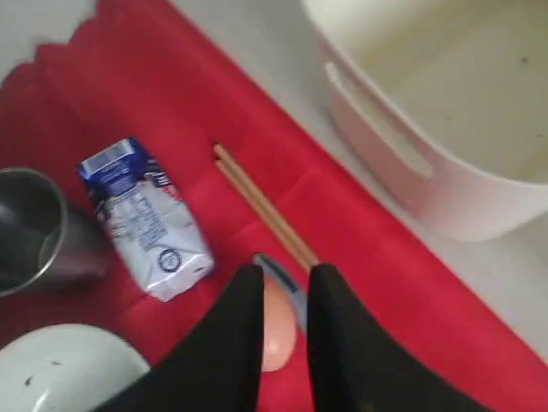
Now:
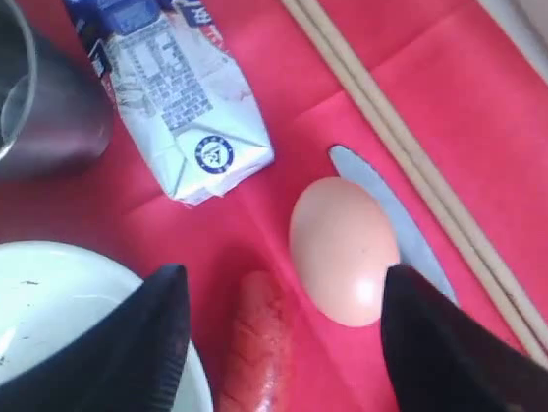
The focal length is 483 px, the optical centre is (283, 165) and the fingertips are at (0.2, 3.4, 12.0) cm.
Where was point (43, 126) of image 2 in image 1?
[67, 255]
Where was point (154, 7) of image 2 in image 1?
[134, 179]
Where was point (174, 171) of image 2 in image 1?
[145, 273]
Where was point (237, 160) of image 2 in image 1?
[183, 263]
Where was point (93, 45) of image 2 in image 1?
[98, 204]
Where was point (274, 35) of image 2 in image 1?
[213, 187]
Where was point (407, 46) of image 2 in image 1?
[294, 186]
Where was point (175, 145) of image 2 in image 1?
[145, 257]
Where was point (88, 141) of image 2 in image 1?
[94, 264]
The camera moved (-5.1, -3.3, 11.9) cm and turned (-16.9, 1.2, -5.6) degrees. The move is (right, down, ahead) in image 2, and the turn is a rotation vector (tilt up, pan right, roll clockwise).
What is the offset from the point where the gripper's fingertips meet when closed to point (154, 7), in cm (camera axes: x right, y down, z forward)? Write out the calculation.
Same point in image 1: (134, 179)
Lens distortion: small
Without the rotation = (134, 179) rotated by (16.9, -1.2, 5.6) degrees = (123, 17)
Shift in x = 123 − 154 = -31 px
Pixels from centre = 123 − 283 = -160 px
Depth = (focal length × move right − pixels from centre × move ahead) ÷ shift = (483 × (-5.1) − (-160) × 11.9) ÷ (-31) = (-2463.3 − (-1904)) ÷ (-31) = -559.3 ÷ (-31) = 18.0 cm
Right of the camera = (x − centre x) × depth ÷ focal length = (154 − 283) × 18.0 ÷ 483 = -4.8 cm
Down from the camera = (y − centre y) × depth ÷ focal length = (7 − 165) × 18.0 ÷ 483 = -5.9 cm
From the fingertips = (right, down, depth) − fingertips = (-4.8, -5.9, 18.0) − (0.2, 3.4, 12.0) = (-5.0, -9.3, 6.0) cm
Would closing now pinch that exact spot? no
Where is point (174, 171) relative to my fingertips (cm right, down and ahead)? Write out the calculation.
Same point in image 1: (145, 273)
Lens distortion: small
Without the rotation = (145, 273) rotated by (16.9, -1.2, 5.6) degrees = (134, 115)
Shift in y = 115 − 171 = -56 px
Pixels from centre = 115 − 165 = -50 px
Depth = (focal length × move down − pixels from centre × move ahead) ÷ shift = (483 × (-3.3) − (-50) × 11.9) ÷ (-56) = (-1593.9 − (-595)) ÷ (-56) = -998.9 ÷ (-56) = 17.8 cm
Right of the camera = (x − centre x) × depth ÷ focal length = (174 − 283) × 17.8 ÷ 483 = -4.0 cm
Down from the camera = (y − centre y) × depth ÷ focal length = (171 − 165) × 17.8 ÷ 483 = 0.2 cm
From the fingertips = (right, down, depth) − fingertips = (-4.0, 0.2, 17.8) − (0.2, 3.4, 12.0) = (-4.2, -3.2, 5.8) cm
Would closing now pinch that exact spot? no
